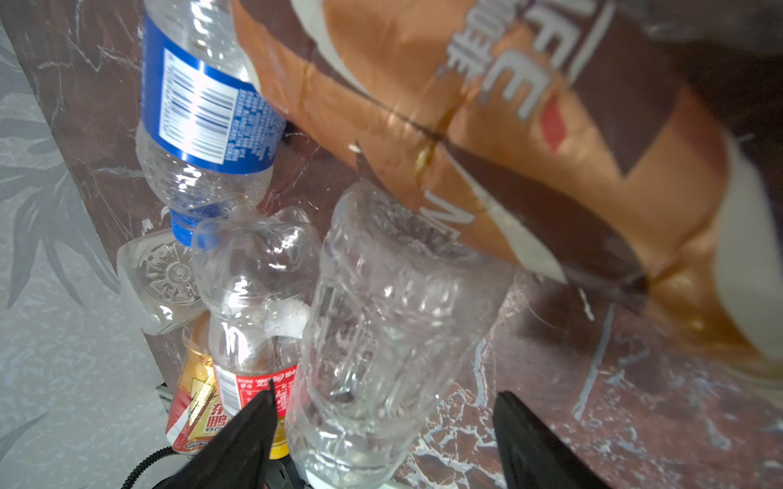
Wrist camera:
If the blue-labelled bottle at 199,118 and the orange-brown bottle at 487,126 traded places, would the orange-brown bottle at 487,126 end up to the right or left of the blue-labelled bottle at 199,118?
left

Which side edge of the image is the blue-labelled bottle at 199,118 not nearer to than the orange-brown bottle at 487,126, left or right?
right

